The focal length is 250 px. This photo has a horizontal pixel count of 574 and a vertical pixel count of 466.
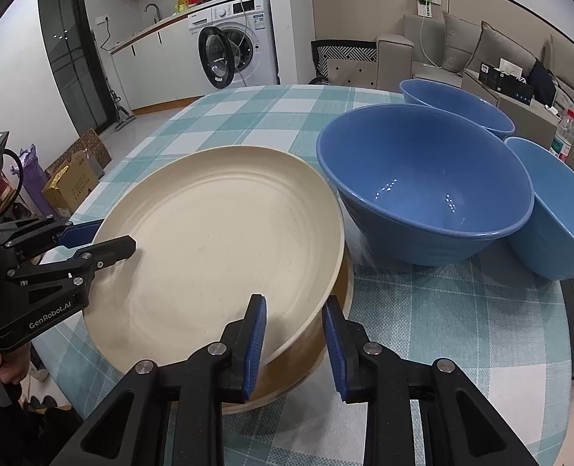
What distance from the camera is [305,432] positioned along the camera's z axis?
117 millimetres

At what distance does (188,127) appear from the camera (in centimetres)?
42.7

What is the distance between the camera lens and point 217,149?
20.5cm

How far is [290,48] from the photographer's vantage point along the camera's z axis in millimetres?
1258

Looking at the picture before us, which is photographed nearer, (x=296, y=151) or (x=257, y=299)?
(x=257, y=299)

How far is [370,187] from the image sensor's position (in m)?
0.21

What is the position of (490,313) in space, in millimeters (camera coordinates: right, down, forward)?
(171, 66, 144)

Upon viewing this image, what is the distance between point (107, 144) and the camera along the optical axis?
5.843ft

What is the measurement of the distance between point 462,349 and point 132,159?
0.54 meters

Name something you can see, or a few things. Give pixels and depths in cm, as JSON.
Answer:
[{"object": "cream plate", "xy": [217, 237], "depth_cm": 17.8}]

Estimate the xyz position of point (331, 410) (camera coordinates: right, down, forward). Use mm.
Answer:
(28, 113, 124)

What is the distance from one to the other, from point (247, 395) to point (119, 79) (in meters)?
3.02

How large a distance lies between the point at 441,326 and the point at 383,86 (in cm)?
131.9

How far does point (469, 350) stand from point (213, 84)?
1.87m

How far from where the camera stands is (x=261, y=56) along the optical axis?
131.6 centimetres

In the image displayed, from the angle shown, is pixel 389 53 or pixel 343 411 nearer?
pixel 343 411

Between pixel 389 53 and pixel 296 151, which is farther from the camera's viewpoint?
pixel 389 53

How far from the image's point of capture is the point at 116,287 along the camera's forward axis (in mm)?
153
